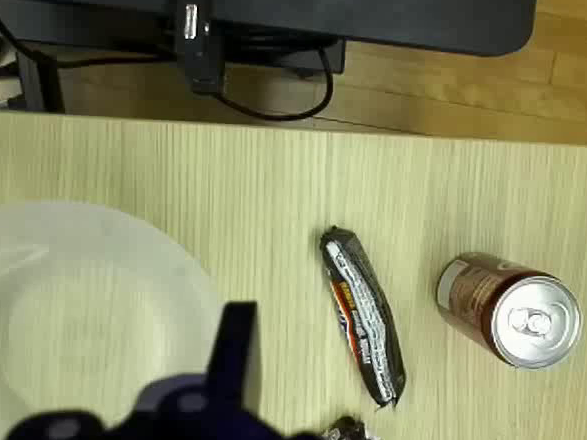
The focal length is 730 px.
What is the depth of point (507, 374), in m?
0.53
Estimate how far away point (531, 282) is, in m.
0.41
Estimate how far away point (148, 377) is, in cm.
48.6
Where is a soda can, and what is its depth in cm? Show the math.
Position in the image: (506, 303)
Endpoints: (483, 345), (535, 270)
Apparent size = sqrt((535 - 483)^2 + (345 - 270)^2) = 91 px
True size ≈ 5.3 cm
Distance from the camera = focal length * true size / apparent size = 730 * 5.3 / 91 = 42.5 cm
